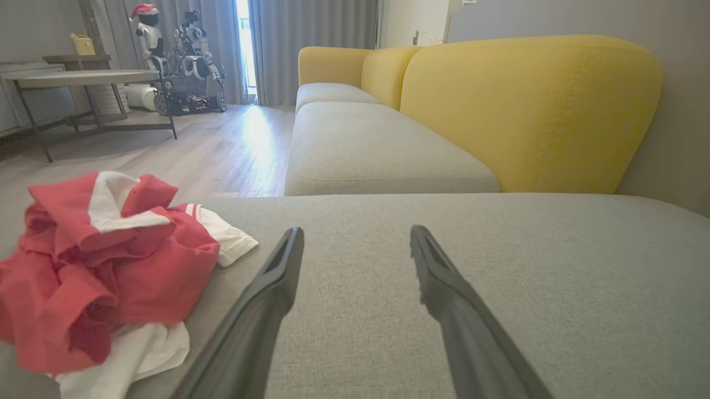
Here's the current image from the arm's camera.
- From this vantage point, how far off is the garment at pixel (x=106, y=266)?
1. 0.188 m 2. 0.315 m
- 1.
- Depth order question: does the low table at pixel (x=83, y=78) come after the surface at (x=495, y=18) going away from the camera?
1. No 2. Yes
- 2.
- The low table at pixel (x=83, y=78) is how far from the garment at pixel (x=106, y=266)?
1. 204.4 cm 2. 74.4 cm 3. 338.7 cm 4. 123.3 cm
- 1.
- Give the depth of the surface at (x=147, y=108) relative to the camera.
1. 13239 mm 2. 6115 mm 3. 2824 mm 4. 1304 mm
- 3.
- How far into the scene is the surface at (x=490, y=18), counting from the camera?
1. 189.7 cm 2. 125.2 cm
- 2.
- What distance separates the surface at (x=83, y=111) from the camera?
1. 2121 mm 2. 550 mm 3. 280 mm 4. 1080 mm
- 1.
